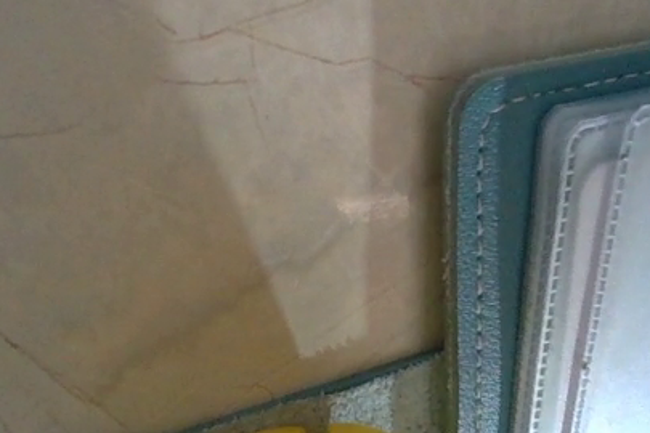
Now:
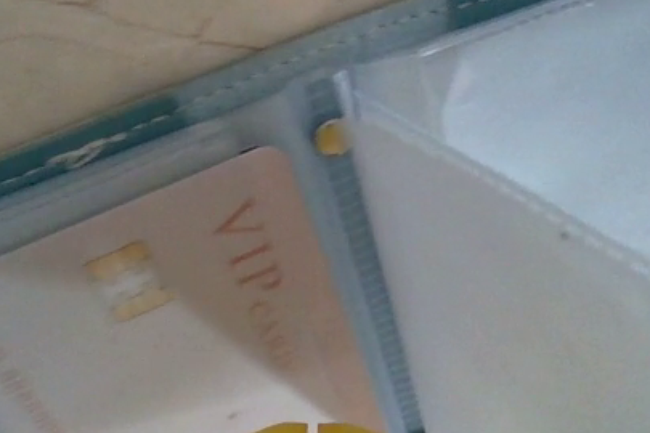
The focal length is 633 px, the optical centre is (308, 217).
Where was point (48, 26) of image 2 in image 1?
out of view
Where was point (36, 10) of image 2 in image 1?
out of view
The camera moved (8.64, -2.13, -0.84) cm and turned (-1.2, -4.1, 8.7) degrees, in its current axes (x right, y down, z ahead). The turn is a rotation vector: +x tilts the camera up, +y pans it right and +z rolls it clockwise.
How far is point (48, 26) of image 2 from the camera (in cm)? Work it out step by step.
Match in image 1: out of view, so can't triangulate
Depth ≈ 8.2 cm
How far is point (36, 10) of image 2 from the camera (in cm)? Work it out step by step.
Match in image 1: out of view, so can't triangulate
Depth ≈ 8.0 cm
